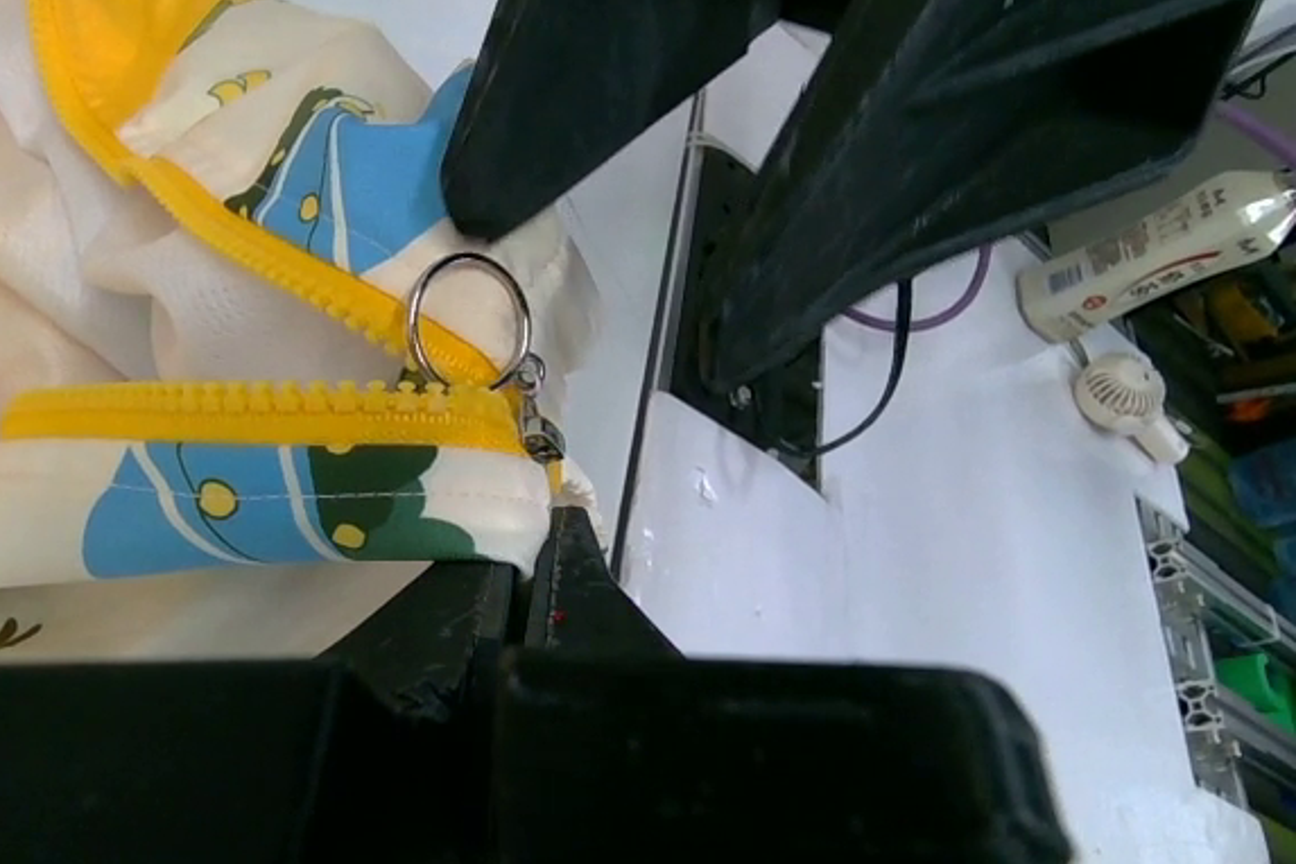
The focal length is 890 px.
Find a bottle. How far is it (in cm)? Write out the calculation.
Pixel: (1238, 213)
Edge pixels: (1145, 217), (1175, 288)
Span in the image = sqrt((1175 - 1145)^2 + (288 - 217)^2) = 77 px
Physical span: about 6.0 cm
Distance from the camera = focal length * physical span / span in the image = 890 * 6.0 / 77 = 69.4 cm
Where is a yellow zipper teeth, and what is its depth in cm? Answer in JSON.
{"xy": [317, 415], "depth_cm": 11.3}
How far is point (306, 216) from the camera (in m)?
0.140
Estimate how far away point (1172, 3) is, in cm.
10.4
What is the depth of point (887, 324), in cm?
61.0
